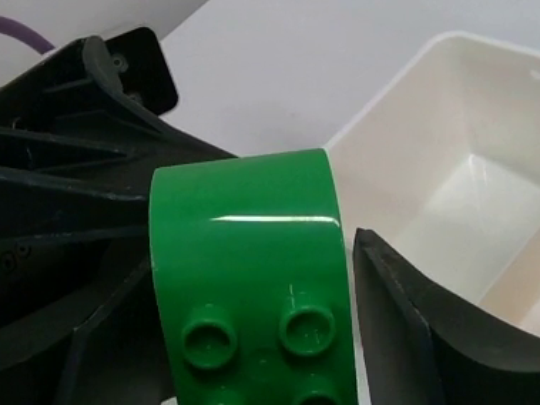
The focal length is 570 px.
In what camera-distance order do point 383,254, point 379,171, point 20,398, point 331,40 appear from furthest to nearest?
point 331,40, point 379,171, point 383,254, point 20,398

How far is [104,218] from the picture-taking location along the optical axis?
12.4 centimetres

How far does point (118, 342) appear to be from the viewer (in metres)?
0.103

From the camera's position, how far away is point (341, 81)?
0.467 meters

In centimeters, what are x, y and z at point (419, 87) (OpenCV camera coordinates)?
(8.5, -6.5, 31.5)

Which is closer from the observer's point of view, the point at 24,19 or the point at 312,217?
the point at 312,217

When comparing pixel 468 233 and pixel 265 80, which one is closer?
pixel 468 233

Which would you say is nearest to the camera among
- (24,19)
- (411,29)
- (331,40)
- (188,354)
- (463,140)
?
(188,354)

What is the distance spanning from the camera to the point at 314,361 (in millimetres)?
98

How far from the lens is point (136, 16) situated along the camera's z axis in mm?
689

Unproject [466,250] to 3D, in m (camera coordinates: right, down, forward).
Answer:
(0.115, 0.028, 0.326)

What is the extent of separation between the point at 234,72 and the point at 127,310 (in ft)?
1.499

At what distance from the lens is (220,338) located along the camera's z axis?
9.8 cm

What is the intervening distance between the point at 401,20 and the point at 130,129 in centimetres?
39.3

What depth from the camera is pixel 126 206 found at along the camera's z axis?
12.2 cm

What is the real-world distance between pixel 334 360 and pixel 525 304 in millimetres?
216

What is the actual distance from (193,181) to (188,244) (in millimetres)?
13

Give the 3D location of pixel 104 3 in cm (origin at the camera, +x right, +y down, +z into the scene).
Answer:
(-19.5, -23.5, 65.7)

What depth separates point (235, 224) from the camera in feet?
0.316

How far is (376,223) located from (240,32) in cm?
32.5

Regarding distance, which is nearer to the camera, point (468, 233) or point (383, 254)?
point (383, 254)

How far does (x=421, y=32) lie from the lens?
0.465m

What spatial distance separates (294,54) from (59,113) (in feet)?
1.230
